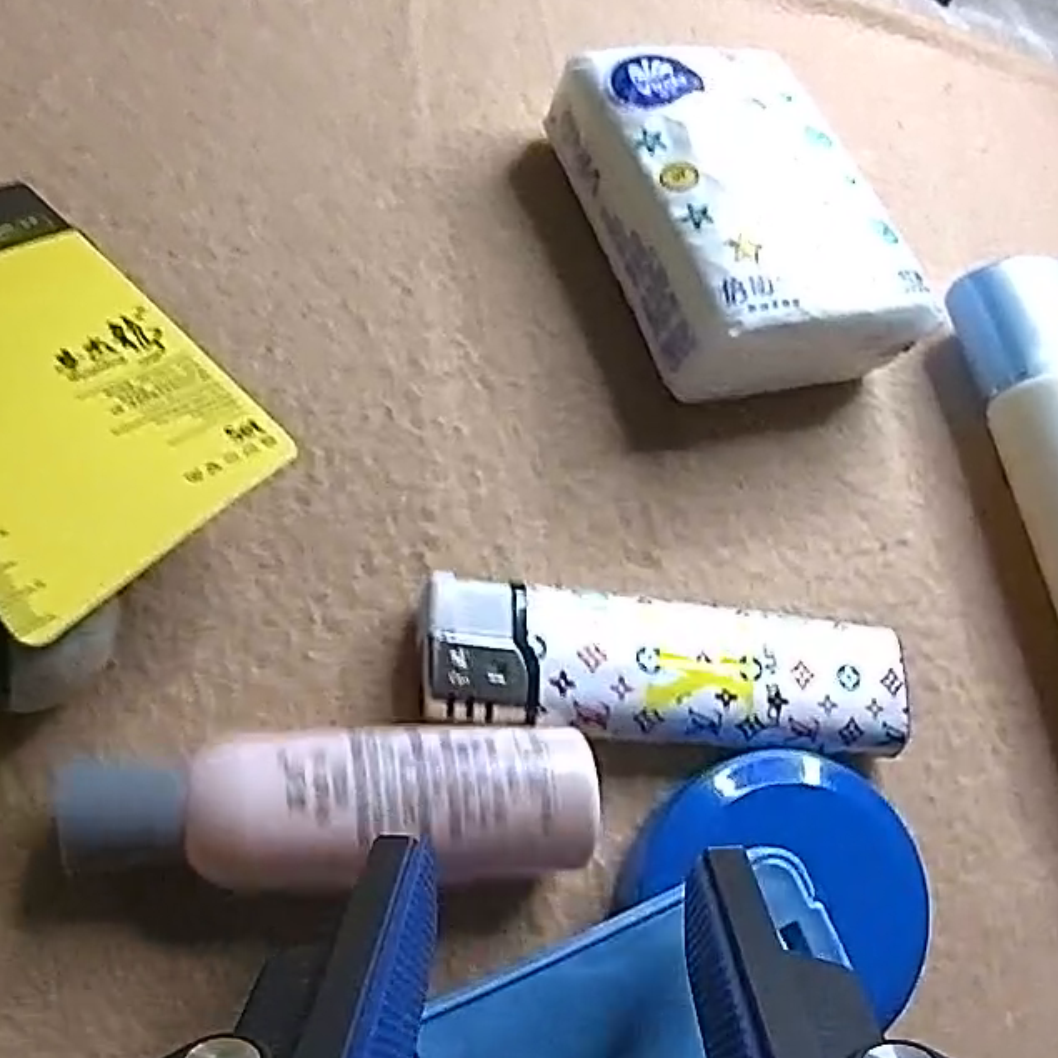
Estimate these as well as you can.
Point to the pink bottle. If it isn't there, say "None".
(372, 807)
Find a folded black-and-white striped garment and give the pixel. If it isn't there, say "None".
None
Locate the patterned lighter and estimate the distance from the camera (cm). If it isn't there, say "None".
(668, 673), 15.0 centimeters
